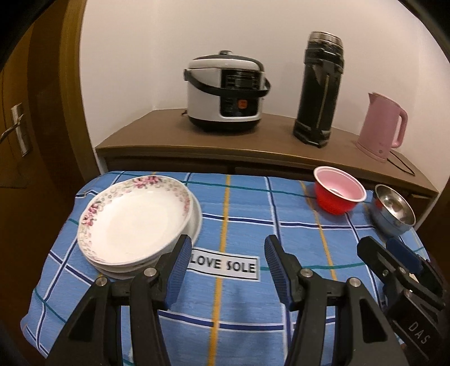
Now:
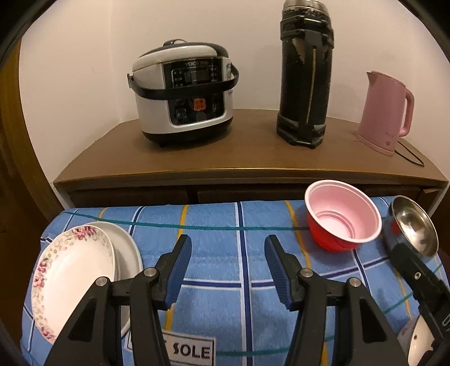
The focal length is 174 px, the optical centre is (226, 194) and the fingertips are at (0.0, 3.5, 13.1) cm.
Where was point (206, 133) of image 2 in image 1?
[241, 127]
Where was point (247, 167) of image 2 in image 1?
[276, 152]
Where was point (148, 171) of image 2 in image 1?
[200, 145]
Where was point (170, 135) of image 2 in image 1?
[217, 123]
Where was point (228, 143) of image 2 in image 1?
[258, 136]
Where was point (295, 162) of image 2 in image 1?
[308, 154]
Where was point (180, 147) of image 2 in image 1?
[221, 134]
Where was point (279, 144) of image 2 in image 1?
[296, 142]
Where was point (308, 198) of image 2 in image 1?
[317, 174]
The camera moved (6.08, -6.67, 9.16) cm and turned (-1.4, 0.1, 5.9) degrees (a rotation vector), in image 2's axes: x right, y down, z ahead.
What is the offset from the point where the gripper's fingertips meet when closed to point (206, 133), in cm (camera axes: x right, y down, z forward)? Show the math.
Match in image 1: (241, 127)
Lens distortion: too large to triangulate
Estimated depth ≈ 30.8 cm
Right of the camera ≈ -3.8 cm
Down from the camera ≈ -11.3 cm
From the fingertips = (right, down, depth) − fingertips = (-3.8, -11.3, 30.8) − (0.0, 3.5, 13.1) = (-3.8, -14.8, 17.7) cm
Between the fingers? no
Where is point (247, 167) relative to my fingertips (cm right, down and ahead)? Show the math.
Match in image 1: (276, 152)
Lens distortion: too large to triangulate
Estimated depth ≈ 25.8 cm
Right of the camera = (x − centre x) × depth / focal length = (247 − 226) × 25.8 / 174 = 3.1 cm
Down from the camera = (y − centre y) × depth / focal length = (167 − 194) × 25.8 / 174 = -4.0 cm
From the fingertips = (right, down, depth) − fingertips = (3.1, -4.0, 25.8) − (0.0, 3.5, 13.1) = (3.1, -7.5, 12.7) cm
Between the fingers? no
